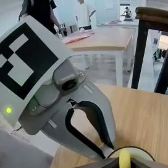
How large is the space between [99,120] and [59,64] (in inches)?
3.69

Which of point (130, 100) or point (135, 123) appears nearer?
point (135, 123)

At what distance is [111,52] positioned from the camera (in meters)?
0.717

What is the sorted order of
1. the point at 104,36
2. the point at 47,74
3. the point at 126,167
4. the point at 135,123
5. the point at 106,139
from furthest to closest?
the point at 104,36 → the point at 135,123 → the point at 106,139 → the point at 47,74 → the point at 126,167

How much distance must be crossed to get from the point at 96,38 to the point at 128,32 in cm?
46.7

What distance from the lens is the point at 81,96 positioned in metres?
0.134

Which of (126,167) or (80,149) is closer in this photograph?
(126,167)

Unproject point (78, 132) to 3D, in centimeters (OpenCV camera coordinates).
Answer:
(-1.2, 6.8, 12.9)

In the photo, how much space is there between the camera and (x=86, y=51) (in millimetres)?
823

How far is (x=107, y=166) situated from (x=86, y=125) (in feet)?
0.631

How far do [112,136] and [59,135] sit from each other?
0.251ft

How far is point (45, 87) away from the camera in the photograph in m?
0.113

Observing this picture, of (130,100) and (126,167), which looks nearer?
(126,167)

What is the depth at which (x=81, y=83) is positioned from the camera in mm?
134

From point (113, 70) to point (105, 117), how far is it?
188.9 centimetres

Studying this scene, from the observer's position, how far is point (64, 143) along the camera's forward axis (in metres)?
0.113

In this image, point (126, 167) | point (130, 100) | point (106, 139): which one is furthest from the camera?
point (130, 100)

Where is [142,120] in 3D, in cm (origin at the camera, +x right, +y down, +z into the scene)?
(15.4, 9.5, 20.6)

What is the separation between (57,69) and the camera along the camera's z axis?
10.7 centimetres

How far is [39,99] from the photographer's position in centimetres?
10.9

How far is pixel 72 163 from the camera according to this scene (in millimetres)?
182

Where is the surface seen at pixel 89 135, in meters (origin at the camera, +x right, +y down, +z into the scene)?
(0.008, 0.130, 0.226)

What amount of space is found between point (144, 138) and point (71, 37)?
1.312 metres
